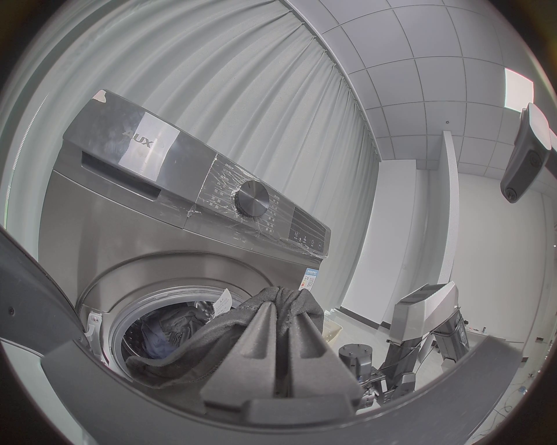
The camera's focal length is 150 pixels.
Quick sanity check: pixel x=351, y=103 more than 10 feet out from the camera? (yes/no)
no
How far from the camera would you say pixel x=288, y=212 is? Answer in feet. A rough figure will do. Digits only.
1
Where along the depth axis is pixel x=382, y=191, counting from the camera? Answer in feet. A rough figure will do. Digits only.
8
